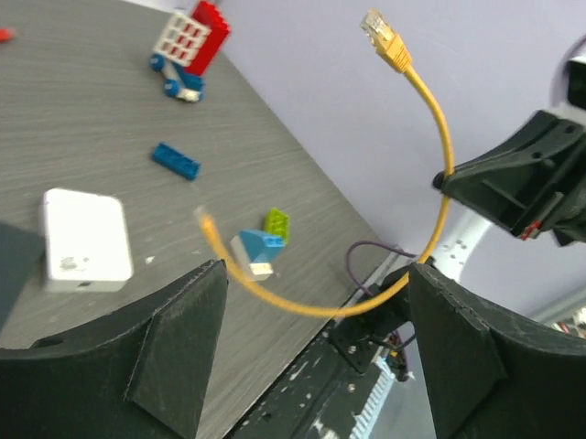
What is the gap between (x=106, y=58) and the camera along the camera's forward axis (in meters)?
0.627

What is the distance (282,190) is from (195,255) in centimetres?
26.6

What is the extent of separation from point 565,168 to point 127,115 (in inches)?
21.15

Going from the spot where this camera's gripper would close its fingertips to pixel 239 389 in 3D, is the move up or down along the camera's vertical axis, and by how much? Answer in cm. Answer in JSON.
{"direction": "down", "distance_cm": 15.8}

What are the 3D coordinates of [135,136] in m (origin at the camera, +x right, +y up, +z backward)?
(-0.213, 0.113, -0.558)

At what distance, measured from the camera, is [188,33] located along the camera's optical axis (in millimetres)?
613

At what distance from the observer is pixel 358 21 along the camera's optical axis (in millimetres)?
799

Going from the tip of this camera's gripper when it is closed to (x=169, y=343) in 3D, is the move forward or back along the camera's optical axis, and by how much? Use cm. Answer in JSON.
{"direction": "back", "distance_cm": 5.3}

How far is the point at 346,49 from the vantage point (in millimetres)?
824

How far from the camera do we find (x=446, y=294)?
0.103 metres

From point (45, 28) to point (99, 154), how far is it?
23.3cm

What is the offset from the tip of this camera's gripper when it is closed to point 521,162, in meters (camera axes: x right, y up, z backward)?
(0.168, 0.063, -0.144)

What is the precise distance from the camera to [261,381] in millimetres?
435

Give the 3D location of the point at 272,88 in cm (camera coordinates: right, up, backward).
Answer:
(-4.6, 30.5, -92.8)

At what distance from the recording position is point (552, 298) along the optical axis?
0.747 metres

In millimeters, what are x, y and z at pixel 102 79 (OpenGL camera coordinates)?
(-273, 202, -589)

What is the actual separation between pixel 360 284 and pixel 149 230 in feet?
1.177

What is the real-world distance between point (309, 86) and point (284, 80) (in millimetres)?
65

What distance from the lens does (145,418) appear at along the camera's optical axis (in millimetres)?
83

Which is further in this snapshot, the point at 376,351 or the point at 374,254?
the point at 374,254

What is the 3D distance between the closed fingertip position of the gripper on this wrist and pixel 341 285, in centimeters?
51.1

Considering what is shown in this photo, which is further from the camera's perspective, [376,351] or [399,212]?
[399,212]

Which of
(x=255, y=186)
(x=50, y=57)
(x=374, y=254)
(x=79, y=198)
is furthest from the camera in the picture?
(x=374, y=254)

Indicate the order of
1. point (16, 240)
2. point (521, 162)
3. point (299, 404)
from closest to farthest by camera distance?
point (521, 162) < point (16, 240) < point (299, 404)

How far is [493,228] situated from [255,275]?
1.715 feet

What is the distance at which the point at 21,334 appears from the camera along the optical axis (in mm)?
326

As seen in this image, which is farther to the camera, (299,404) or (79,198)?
(299,404)
